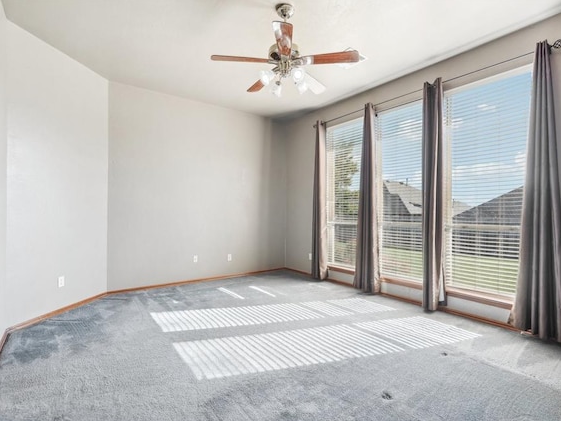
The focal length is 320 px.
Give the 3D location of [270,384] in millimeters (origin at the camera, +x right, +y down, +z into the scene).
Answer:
(-66, 1167, 2162)

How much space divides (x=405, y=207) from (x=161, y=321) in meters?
3.28

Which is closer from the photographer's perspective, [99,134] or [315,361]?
[315,361]

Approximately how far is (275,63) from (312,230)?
3.37 metres

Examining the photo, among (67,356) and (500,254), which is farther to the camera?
(500,254)

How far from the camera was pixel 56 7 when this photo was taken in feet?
9.41

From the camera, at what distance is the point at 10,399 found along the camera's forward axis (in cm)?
199

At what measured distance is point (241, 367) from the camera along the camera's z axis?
2.40m

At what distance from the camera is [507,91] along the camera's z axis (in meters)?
3.29

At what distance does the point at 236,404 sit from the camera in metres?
1.94

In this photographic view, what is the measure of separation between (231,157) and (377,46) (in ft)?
10.2

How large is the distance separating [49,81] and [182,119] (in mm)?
1865

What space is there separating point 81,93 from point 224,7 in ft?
7.59

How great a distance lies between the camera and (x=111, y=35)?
10.9ft

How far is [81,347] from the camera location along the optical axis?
2749mm

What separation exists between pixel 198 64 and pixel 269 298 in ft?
10.1

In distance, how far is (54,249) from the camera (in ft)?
11.8

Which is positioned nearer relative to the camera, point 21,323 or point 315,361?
point 315,361

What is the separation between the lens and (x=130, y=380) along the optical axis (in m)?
2.22

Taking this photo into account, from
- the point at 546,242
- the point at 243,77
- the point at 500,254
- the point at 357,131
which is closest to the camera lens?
the point at 546,242

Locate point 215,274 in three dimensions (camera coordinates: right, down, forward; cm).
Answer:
(-111, 110, 556)

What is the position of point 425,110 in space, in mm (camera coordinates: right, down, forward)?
(1739, -1199, 3839)

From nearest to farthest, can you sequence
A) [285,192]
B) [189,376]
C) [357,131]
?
[189,376]
[357,131]
[285,192]
